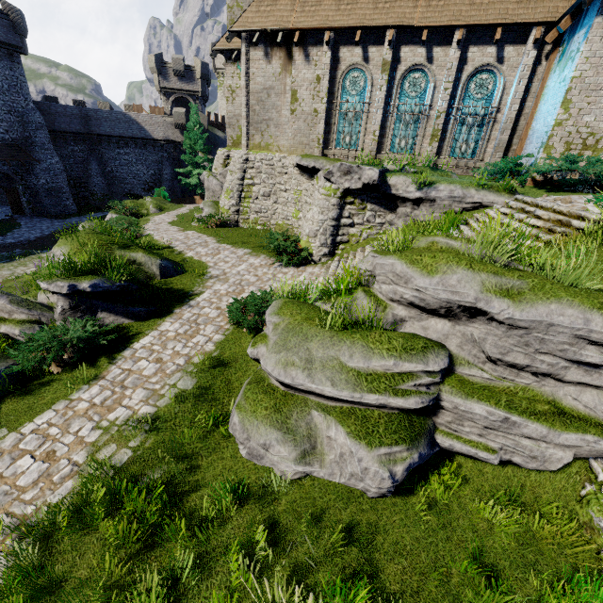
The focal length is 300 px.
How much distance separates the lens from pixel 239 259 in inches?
539

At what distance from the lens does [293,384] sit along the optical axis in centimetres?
488

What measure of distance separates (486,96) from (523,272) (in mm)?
13822

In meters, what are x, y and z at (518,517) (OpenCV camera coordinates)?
(3.66, 3.64, 5.08)

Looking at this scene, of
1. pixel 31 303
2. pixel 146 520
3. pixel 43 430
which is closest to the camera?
pixel 146 520

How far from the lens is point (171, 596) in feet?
13.4

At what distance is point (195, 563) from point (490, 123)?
19.2 m

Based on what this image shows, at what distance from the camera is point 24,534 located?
430 centimetres

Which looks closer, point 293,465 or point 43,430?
point 293,465

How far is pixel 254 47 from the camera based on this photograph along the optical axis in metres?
16.5

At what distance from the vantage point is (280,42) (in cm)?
1542

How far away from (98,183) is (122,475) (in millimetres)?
42161

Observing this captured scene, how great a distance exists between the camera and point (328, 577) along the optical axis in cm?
438

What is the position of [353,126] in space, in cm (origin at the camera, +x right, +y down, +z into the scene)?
(286, -957, 1652)

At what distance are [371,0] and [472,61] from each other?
5607 mm

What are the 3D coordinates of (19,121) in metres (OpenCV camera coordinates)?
(-26.57, -16.99, 28.39)

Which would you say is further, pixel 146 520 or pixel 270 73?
pixel 270 73

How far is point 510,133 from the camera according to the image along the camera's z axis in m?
14.4

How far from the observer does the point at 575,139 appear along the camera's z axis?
11602 millimetres

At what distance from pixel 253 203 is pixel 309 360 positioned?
53.0 feet

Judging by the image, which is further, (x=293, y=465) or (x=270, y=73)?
(x=270, y=73)

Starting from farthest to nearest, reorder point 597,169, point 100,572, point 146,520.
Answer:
point 597,169, point 146,520, point 100,572

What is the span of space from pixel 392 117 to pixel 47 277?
16.4 metres
